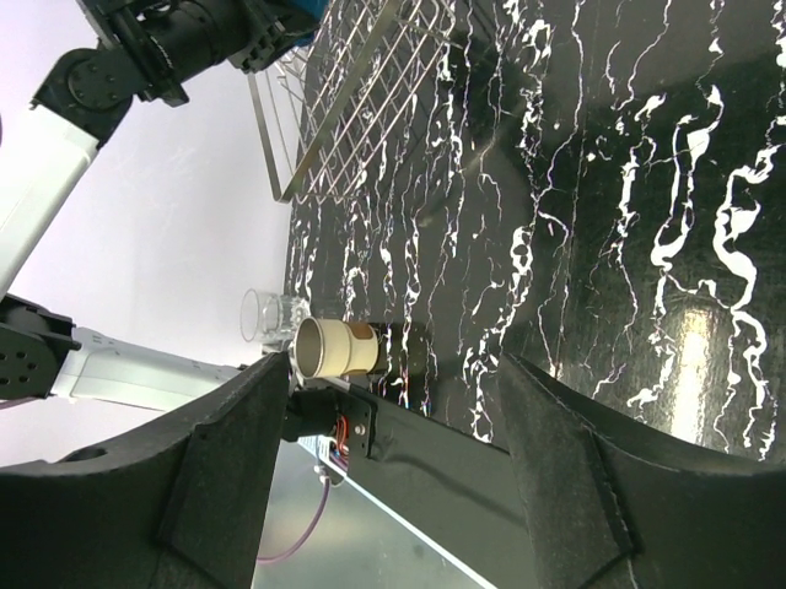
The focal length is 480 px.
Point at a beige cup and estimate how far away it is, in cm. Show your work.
Pixel: (332, 346)
Opposite edges: (294, 347), (378, 347)
Apparent size = 378 - 294 = 84 px
True size ≈ 10.9 cm
Depth = focal length · true size / apparent size = 480 · 10.9 / 84 = 62.3 cm
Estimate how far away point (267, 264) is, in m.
0.92
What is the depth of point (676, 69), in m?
0.33
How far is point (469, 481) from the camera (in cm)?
46.2
